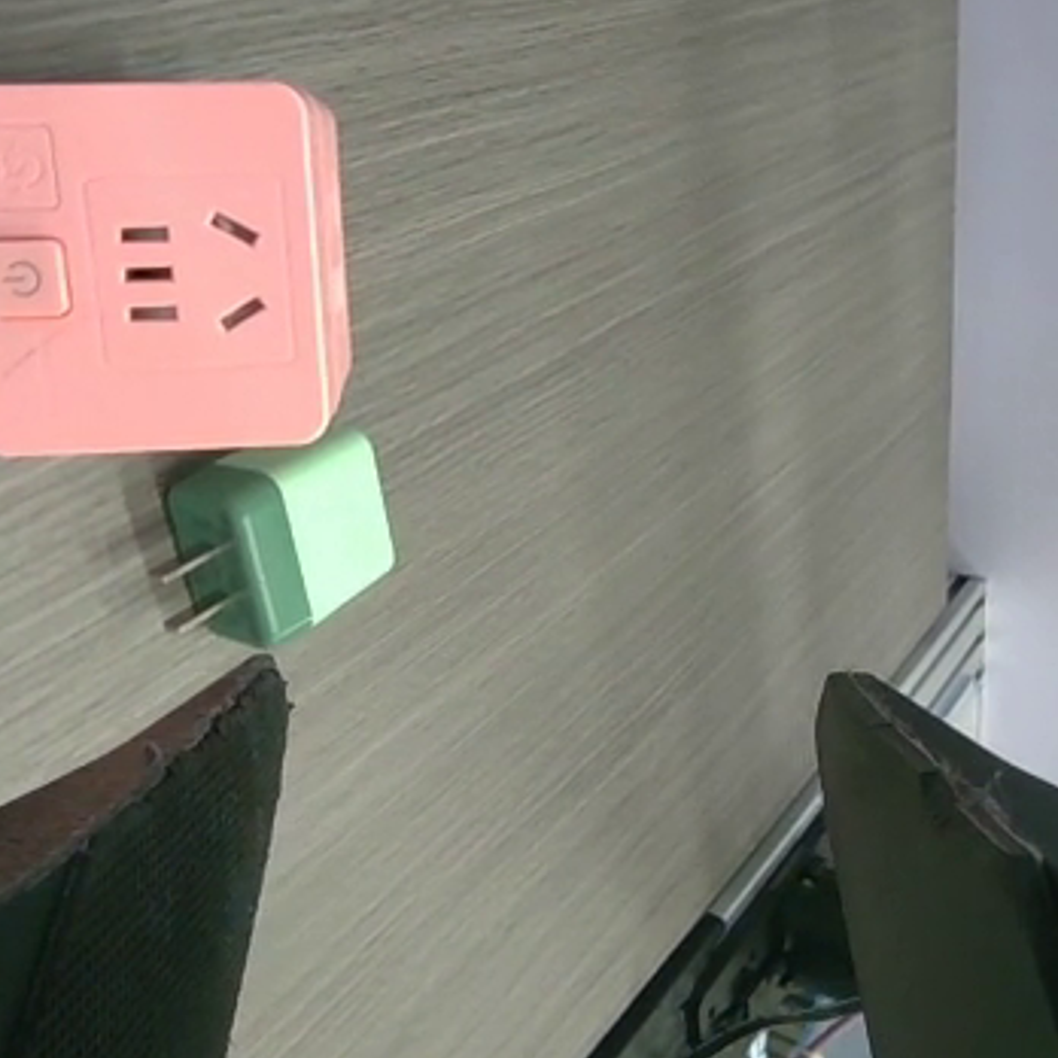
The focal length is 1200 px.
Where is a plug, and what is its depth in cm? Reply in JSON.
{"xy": [141, 232], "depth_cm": 18.9}
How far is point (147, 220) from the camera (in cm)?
18.9
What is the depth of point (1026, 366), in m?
0.73
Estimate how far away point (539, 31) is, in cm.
35.6
